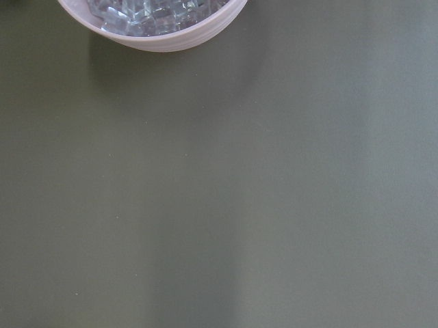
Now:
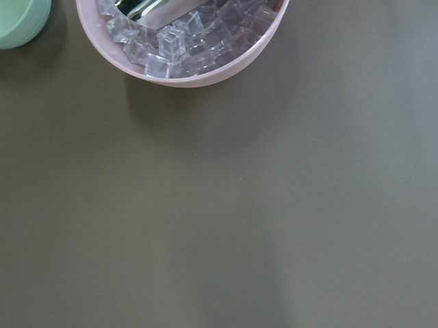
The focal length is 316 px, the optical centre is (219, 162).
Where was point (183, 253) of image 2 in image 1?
[117, 220]
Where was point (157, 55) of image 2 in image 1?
[120, 11]
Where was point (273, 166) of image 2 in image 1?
[221, 148]
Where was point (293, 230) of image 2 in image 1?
[228, 215]
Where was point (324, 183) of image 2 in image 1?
[267, 173]
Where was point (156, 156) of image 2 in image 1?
[106, 118]
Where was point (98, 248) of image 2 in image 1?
[31, 201]
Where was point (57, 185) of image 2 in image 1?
[0, 130]
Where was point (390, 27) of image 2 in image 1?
[361, 30]
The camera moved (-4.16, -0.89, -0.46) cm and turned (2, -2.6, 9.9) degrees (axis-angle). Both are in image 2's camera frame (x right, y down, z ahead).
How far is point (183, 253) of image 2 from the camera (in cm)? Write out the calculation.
In image 1: (117, 220)
Lens distortion: small
Corrected for the turn = (117, 220) rotated by (-2, 2.6, -9.9) degrees = (144, 246)
Shift in x = 144 - 183 = -39 px
Pixels from centre = 144 - 219 = -75 px
Depth = (focal length × move right - pixels from centre × move ahead) / shift = (316 × (-4.16) - (-75) × (-0.46)) / (-39) = (-1314.56 - 34.5) / (-39) = -1349.06 / (-39) = 34.6 cm
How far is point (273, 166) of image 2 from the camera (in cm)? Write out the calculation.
In image 1: (221, 148)
Lens distortion: small
Corrected for the turn = (221, 148) rotated by (-2, 2.6, -9.9) degrees = (234, 158)
Shift in x = 234 - 273 = -39 px
Pixels from centre = 234 - 219 = 15 px
Depth = (focal length × move right - pixels from centre × move ahead) / shift = (316 × (-4.16) - 15 × (-0.46)) / (-39) = (-1314.56 - (-6.9)) / (-39) = -1307.66 / (-39) = 33.5 cm
